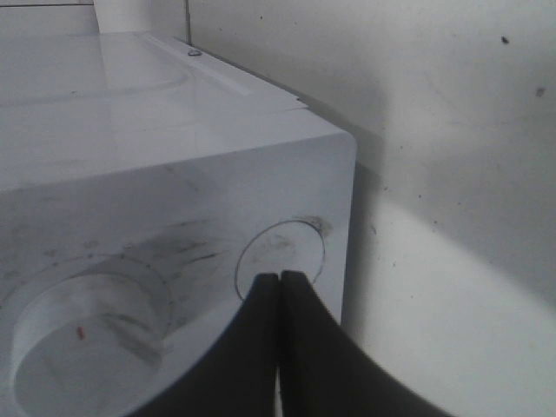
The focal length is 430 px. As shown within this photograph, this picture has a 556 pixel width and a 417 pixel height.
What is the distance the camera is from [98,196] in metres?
0.113

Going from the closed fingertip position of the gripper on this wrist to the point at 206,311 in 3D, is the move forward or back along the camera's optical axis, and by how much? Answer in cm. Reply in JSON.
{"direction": "forward", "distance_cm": 2.2}

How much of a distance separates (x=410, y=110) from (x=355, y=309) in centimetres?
9.8

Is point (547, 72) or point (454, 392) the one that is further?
point (454, 392)

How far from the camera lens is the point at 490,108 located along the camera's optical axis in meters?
0.119

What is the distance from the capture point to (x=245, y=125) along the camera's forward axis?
0.146m

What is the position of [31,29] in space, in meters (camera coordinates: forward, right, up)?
(0.789, -0.443, 0.293)

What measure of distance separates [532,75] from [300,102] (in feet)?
0.275

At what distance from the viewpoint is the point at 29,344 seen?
10.4 cm

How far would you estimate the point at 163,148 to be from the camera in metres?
0.127

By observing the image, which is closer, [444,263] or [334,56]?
[444,263]

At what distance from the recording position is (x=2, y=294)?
110mm

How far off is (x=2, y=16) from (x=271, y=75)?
0.755 m

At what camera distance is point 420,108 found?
142 millimetres

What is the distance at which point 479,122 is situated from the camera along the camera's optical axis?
0.403ft

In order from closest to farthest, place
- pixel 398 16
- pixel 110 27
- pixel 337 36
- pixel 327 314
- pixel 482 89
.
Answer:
pixel 327 314 < pixel 482 89 < pixel 398 16 < pixel 337 36 < pixel 110 27

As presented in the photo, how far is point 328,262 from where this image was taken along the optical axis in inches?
6.38

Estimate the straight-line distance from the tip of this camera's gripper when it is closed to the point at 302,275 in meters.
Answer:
0.013

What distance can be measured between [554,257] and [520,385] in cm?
4.3

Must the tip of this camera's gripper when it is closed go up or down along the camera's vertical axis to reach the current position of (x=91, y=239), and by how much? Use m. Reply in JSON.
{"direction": "up", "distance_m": 0.019}

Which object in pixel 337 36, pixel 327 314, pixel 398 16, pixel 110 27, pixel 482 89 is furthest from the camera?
pixel 110 27

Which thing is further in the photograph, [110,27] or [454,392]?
[110,27]

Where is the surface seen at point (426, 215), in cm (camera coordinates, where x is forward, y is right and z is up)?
(14.8, 5.1, -0.8)

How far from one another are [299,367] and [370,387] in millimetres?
13

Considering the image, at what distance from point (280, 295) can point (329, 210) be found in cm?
5.7

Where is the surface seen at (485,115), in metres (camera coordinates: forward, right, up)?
(0.121, 0.057, 0.021)

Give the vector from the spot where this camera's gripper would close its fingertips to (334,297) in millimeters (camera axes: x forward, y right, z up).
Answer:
(51, 22, -10)
